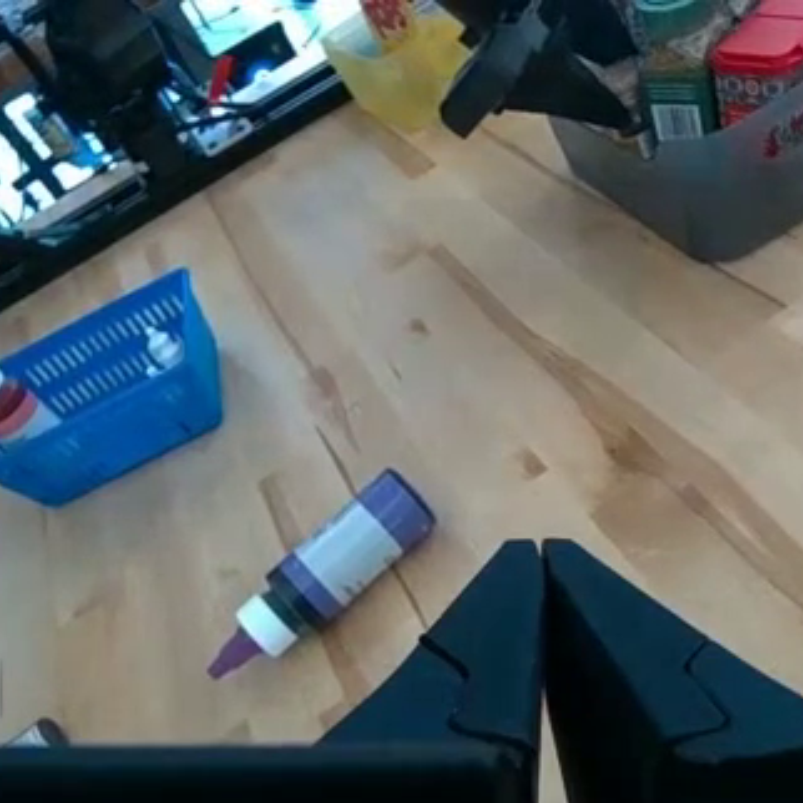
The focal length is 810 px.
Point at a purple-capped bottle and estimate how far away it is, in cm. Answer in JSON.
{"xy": [377, 527], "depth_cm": 36.0}
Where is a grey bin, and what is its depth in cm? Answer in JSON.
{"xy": [721, 198], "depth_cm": 40.2}
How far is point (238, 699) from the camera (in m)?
0.364
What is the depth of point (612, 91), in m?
0.452
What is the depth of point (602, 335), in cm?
43.3
